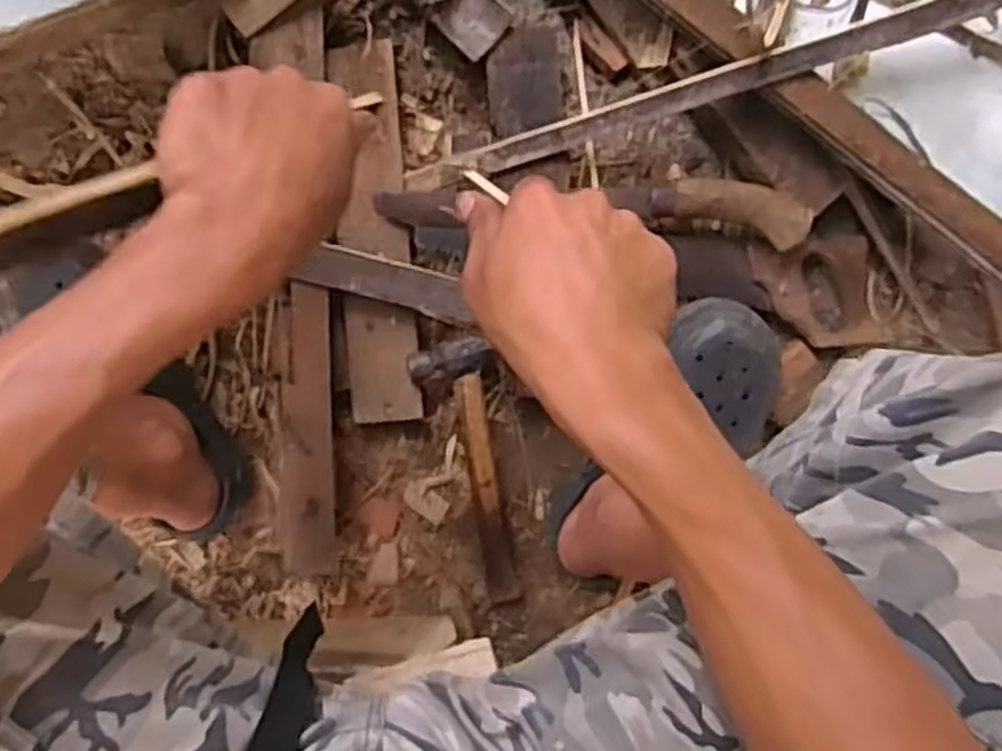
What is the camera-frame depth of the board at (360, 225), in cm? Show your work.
Opposite edges: (357, 45), (389, 423)
Real span parallel to the image plane ~ 32.1 cm
Span in pixels = sqrt((389 - 357)**2 + (423 - 45)**2) = 379 px
Focal length ~ 910 px
Depth = focal length * real span / span in pixels = 910 * 32.1 / 379 = 77.1 cm
